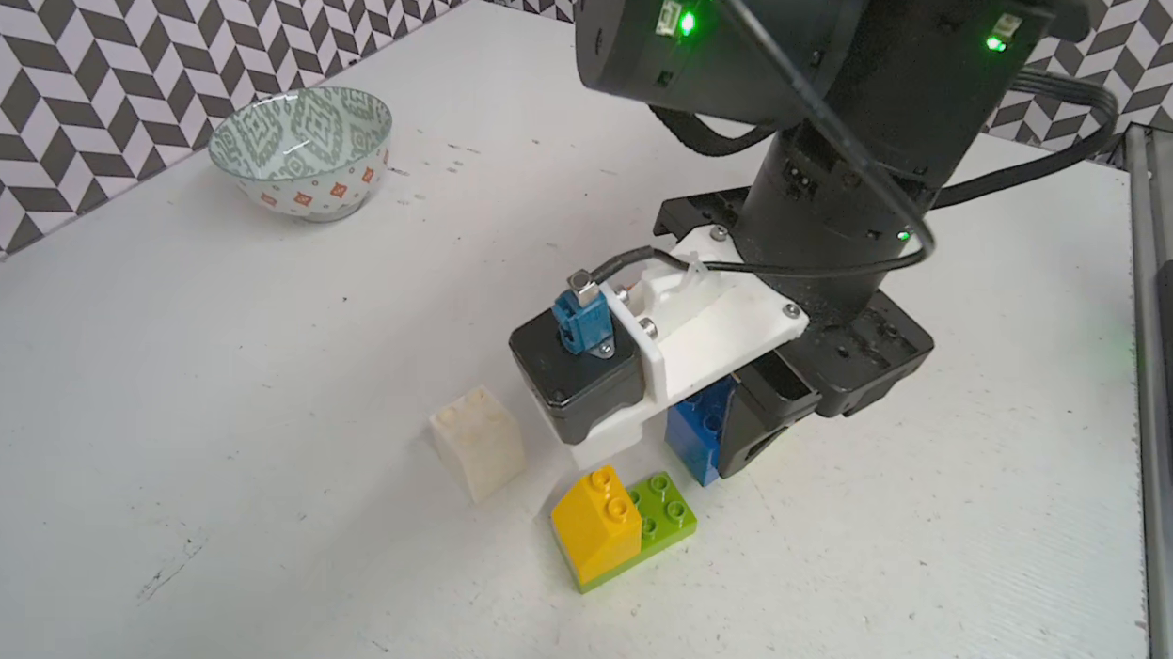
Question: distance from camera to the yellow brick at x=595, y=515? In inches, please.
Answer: The depth is 10.7 in.

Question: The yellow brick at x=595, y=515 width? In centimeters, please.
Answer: About 3.7 cm across.

